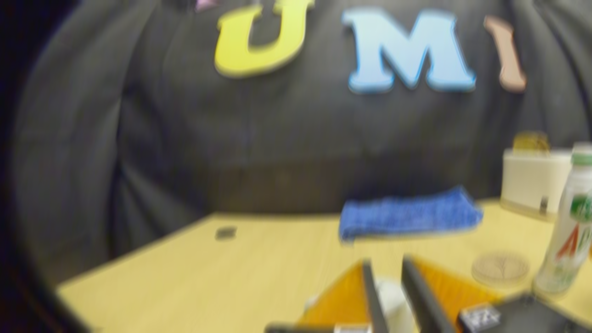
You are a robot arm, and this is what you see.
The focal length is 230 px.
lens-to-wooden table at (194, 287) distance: 12.4 inches.
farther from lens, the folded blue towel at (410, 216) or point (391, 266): The folded blue towel at (410, 216).
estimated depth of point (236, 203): 30.2 inches.
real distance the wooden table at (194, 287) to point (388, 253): 15.2 inches.
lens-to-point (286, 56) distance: 25.3 inches.
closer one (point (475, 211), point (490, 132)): Point (475, 211).
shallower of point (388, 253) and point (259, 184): Point (388, 253).
